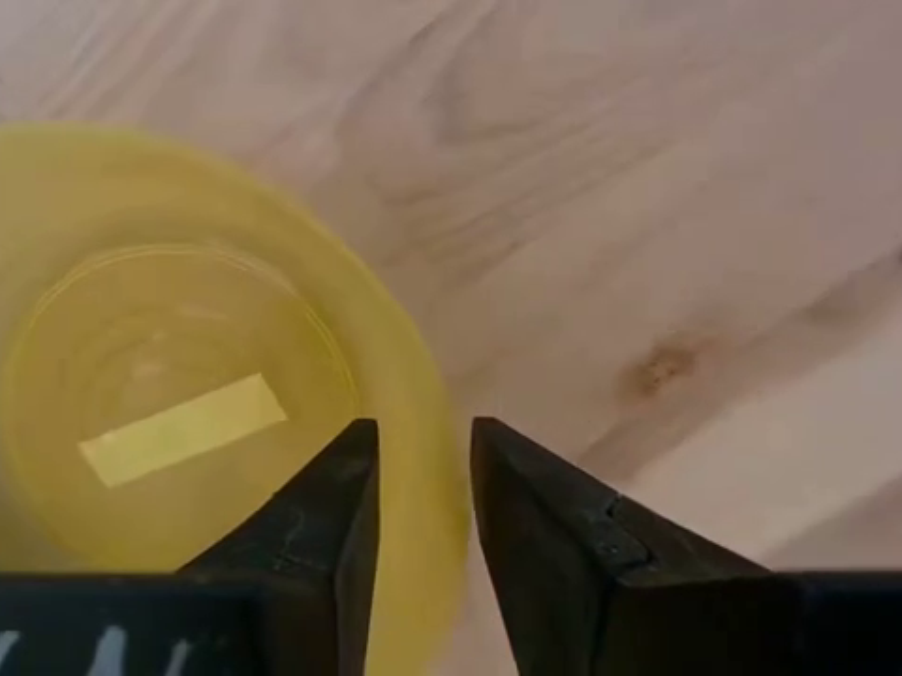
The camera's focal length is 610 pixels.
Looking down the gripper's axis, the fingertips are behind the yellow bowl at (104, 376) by 33 mm.
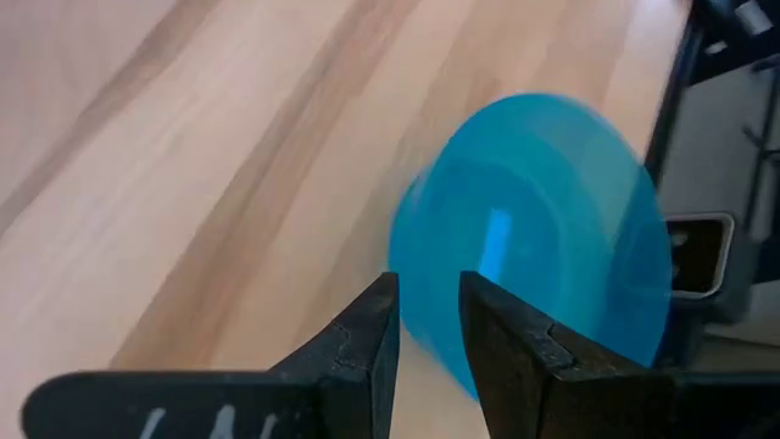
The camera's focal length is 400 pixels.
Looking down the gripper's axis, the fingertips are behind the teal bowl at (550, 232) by 79 mm.
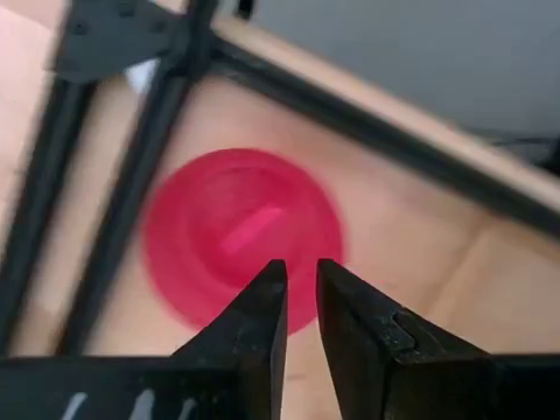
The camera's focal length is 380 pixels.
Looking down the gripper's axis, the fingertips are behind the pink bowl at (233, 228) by 149 mm.
